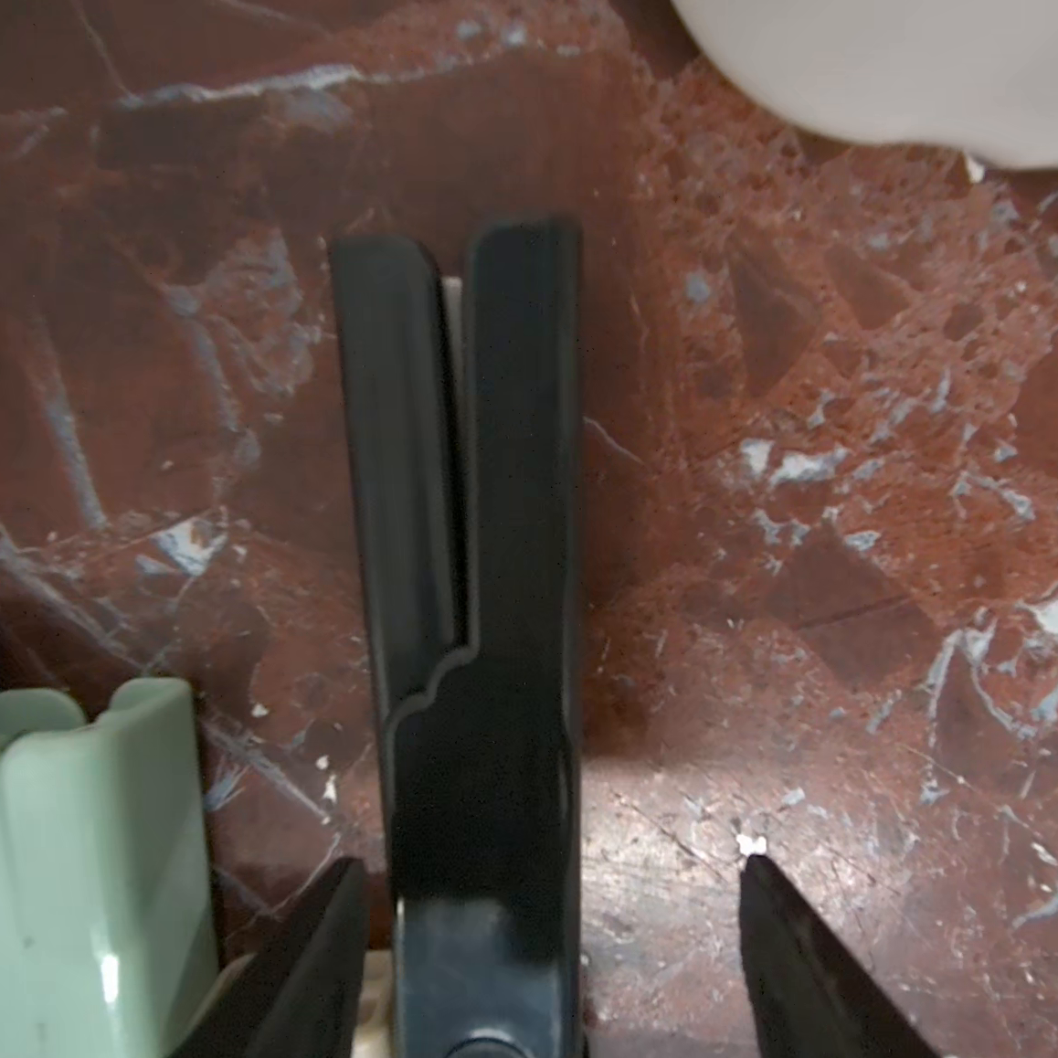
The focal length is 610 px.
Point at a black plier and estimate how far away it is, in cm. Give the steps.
Position in the image: (473, 568)
Opposite edges: (370, 659), (577, 656)
Apparent span = sqrt((577 - 370)^2 + (659 - 656)^2) = 207 px
Actual span ≈ 3.2 cm
Depth = focal length * actual span / apparent span = 610 * 3.2 / 207 = 9.4 cm
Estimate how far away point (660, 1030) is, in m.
0.129
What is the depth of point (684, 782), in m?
0.122
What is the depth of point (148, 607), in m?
0.118
